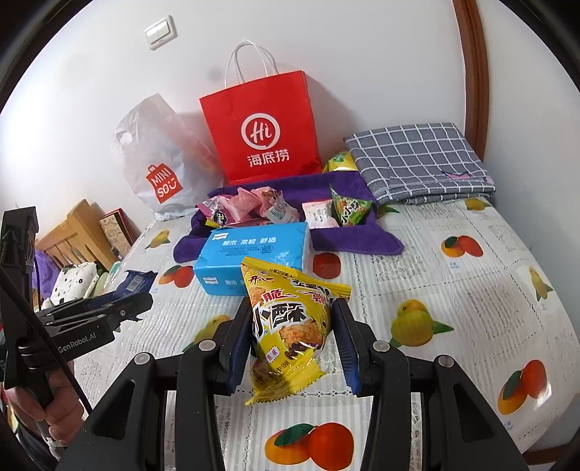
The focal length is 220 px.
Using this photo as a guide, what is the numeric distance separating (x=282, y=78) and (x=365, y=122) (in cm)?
24.9

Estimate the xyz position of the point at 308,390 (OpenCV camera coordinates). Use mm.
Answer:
(14, 143, 188)

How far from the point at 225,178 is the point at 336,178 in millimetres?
285

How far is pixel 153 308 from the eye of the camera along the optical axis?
311 mm

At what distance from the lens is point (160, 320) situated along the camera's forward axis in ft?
0.956

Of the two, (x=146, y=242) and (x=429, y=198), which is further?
(x=146, y=242)

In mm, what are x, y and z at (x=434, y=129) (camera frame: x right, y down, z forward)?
(366, -304, 439)

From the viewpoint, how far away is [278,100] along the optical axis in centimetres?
37.8

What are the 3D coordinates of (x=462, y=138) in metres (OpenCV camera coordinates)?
(0.450, -0.291, 0.420)

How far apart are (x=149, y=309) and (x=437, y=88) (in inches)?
28.88

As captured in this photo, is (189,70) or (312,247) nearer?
(312,247)

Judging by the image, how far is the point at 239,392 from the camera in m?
0.196

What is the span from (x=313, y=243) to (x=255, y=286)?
237mm

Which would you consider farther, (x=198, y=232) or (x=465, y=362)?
(x=198, y=232)

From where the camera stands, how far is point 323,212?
1.147 feet

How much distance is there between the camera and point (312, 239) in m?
0.334

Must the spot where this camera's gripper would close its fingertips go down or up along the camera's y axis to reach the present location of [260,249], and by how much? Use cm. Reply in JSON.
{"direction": "up", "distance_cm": 3.3}

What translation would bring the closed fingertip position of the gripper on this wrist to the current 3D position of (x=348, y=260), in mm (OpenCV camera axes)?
(77, -16, 187)

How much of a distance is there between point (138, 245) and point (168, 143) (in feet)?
0.899

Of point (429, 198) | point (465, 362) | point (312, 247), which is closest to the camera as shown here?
point (465, 362)

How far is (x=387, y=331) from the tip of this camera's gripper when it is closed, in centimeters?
15.1

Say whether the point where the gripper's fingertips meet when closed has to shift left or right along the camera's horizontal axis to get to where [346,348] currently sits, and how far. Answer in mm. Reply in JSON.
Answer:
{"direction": "right", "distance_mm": 19}

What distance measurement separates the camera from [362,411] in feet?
0.532

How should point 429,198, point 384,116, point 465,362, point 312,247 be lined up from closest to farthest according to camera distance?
point 465,362 → point 312,247 → point 429,198 → point 384,116

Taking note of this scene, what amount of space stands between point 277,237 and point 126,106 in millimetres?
657

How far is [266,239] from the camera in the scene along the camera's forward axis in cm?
29.2

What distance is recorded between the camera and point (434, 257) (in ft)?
0.923
